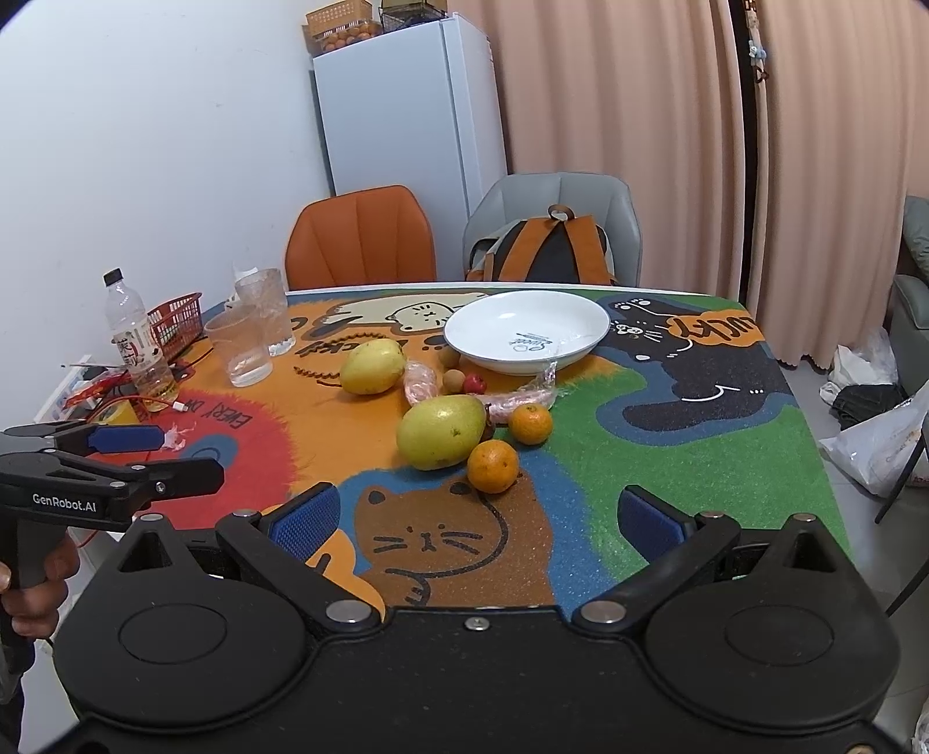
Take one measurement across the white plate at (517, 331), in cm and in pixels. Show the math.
True span ≈ 19.9 cm
Opposite edges: (445, 338), (608, 326)
Span in pixels = √((608 − 445)² + (338 − 326)²) = 163 px
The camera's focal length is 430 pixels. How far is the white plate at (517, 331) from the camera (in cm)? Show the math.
Depth = focal length × true span ÷ span in pixels = 430 × 19.9 ÷ 163 = 52.5 cm
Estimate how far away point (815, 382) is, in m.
1.53
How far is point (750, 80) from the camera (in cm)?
109.0
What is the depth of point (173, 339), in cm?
72.1
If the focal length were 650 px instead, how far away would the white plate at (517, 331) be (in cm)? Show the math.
Depth = focal length × true span ÷ span in pixels = 650 × 19.9 ÷ 163 = 79.4 cm
